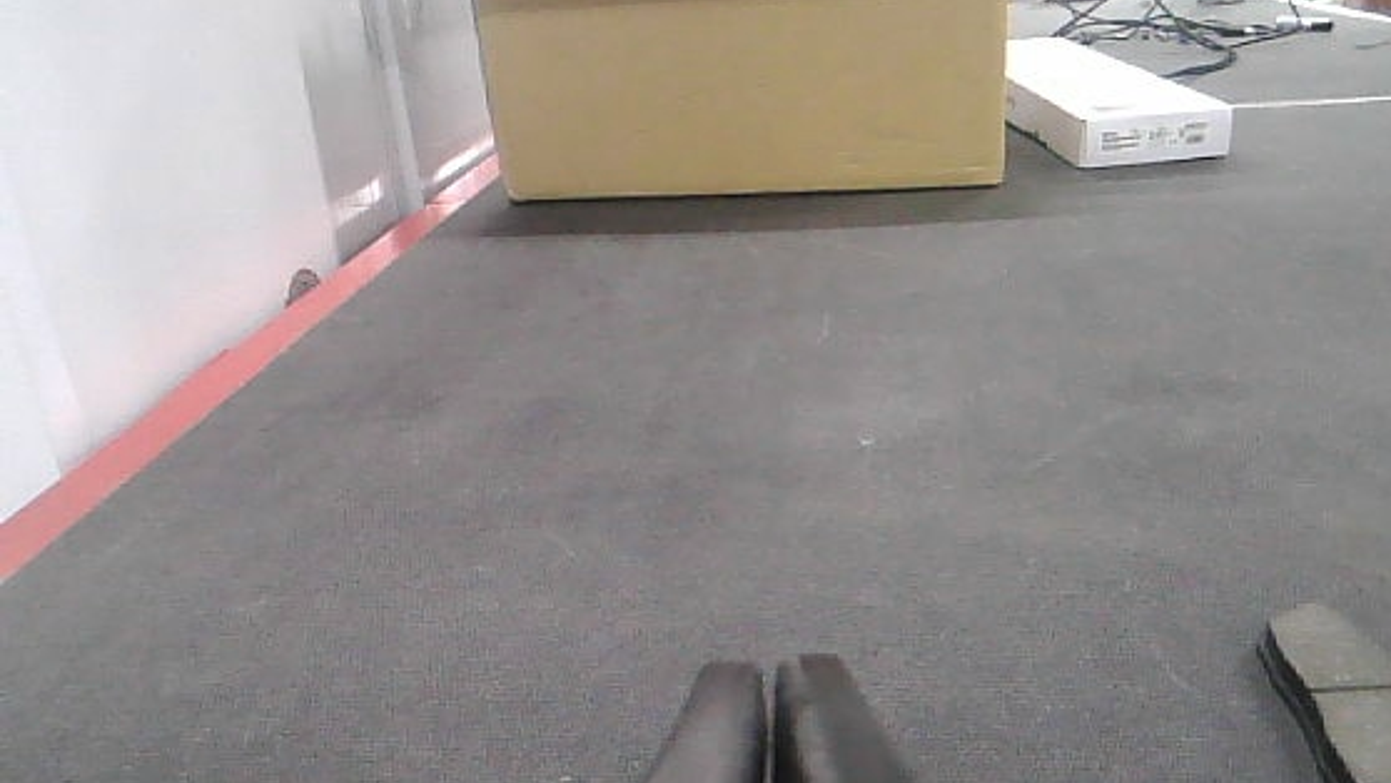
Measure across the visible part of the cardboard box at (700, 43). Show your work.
Physical size ~ 45.4 cm
Edge pixels: (481, 51), (1002, 33)
Apparent size = sqrt((1002 - 481)**2 + (51 - 33)**2) = 521 px
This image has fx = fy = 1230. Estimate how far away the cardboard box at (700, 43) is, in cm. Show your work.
Depth = focal length * physical size / apparent size = 1230 * 45.4 / 521 = 107.2 cm
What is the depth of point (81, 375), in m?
0.71
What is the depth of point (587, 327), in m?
0.80
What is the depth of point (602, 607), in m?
0.48
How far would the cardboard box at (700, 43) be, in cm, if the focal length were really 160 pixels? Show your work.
Depth = focal length * physical size / apparent size = 160 * 45.4 / 521 = 13.9 cm
